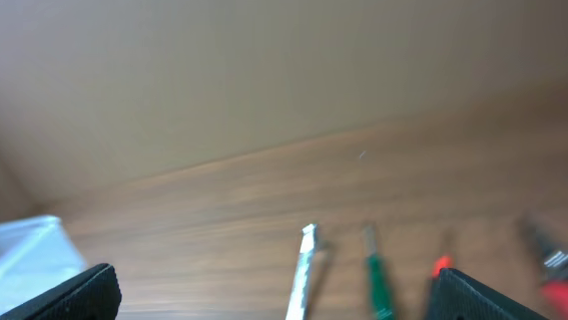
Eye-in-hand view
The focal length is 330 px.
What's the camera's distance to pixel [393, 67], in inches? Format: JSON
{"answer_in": 22.1}

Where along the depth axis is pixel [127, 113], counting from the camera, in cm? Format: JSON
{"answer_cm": 72.8}

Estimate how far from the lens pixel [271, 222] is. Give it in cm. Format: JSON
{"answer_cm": 45.2}

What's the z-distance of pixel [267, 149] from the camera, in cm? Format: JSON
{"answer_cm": 68.0}

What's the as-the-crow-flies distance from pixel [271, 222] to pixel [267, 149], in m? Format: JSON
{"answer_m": 0.253}

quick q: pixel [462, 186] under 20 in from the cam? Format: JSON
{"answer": true}

